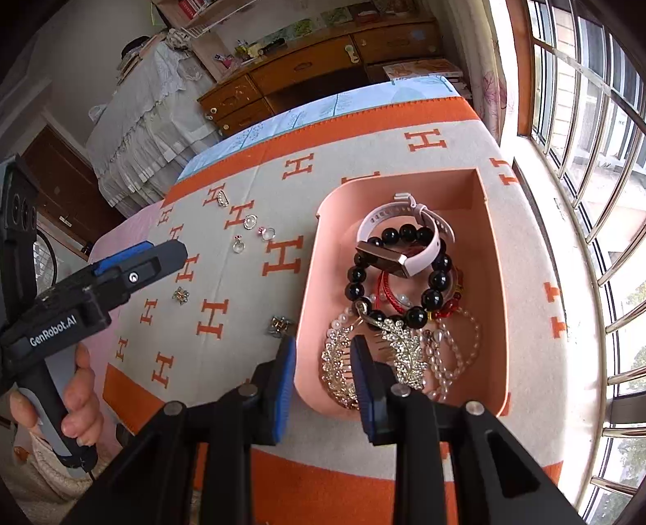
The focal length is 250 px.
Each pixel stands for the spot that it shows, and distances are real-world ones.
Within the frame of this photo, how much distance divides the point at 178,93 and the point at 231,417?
62.45 inches

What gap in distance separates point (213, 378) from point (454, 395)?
222 mm

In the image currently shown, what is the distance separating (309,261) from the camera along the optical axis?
245 mm

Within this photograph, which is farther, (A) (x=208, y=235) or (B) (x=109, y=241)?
(B) (x=109, y=241)

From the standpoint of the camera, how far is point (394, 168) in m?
0.262

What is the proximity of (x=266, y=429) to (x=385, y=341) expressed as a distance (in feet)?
0.395

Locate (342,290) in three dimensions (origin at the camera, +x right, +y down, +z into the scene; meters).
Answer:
(0.016, 0.023, 0.206)

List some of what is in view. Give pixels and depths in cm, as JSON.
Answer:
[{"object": "leaf comb", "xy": [406, 352], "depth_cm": 15.2}]

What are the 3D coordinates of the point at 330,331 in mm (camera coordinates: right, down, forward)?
(6, 52, 186)

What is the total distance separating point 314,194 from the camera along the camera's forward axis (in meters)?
0.291

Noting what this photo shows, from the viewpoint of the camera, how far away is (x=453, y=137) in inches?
9.94

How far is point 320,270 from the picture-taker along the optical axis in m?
0.188

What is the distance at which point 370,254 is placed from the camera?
0.173 m

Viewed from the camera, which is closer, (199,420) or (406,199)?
(199,420)

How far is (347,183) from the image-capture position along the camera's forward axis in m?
0.204

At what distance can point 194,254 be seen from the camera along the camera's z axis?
343 millimetres

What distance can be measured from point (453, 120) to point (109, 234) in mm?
1830

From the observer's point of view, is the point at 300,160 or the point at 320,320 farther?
the point at 300,160
